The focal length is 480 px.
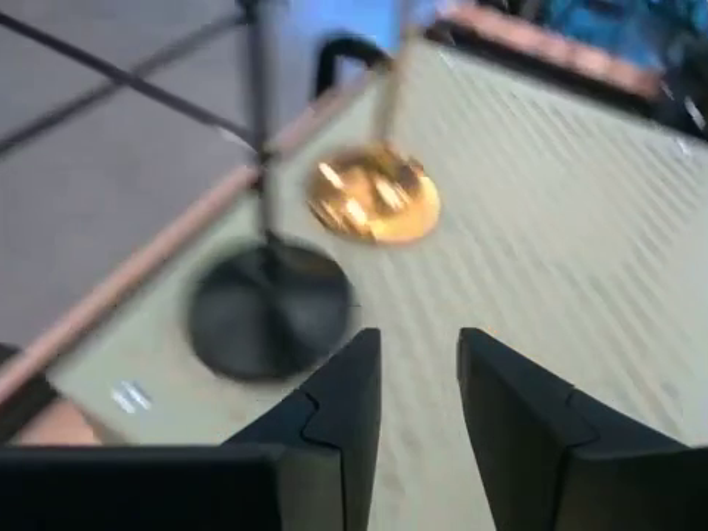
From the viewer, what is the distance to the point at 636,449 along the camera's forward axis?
5.5 centimetres

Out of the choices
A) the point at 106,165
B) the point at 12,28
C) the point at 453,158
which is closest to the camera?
the point at 453,158

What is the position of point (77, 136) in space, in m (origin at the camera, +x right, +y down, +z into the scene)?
(-1.103, -0.516, 1.962)

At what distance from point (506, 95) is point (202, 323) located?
0.860 feet

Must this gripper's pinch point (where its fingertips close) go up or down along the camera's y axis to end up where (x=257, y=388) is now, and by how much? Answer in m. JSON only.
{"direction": "down", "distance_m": 0.029}

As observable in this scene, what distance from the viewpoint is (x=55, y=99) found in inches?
82.71

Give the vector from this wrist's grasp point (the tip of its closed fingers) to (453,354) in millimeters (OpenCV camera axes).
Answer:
(28, 19, 99)

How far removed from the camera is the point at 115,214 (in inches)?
67.53

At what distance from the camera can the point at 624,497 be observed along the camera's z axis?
0.045m

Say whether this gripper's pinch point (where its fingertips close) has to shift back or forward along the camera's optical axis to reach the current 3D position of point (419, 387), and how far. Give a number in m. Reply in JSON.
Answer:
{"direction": "forward", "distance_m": 0.089}

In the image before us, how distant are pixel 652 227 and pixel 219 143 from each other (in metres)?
1.931

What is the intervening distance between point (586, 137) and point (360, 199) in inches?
6.77

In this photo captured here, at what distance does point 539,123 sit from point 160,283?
25.8 centimetres

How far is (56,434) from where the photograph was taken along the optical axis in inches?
13.12

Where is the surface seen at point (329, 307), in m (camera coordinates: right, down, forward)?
(-0.011, 0.019, 0.216)

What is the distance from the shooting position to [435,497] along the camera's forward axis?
17.1 cm

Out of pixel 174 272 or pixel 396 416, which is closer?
pixel 396 416

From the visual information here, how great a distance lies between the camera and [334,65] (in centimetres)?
62.3

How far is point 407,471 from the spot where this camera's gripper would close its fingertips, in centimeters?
8.8

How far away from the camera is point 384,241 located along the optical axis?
244mm

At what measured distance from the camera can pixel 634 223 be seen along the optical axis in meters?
0.264

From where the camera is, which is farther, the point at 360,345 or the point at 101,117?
the point at 101,117

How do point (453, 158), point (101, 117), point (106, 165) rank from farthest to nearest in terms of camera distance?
point (101, 117) > point (106, 165) > point (453, 158)

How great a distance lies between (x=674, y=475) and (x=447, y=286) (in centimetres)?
19.4

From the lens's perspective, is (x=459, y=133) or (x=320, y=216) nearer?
(x=320, y=216)

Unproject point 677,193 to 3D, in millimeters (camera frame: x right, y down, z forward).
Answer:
(198, -44, 281)

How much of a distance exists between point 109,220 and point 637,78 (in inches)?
64.14
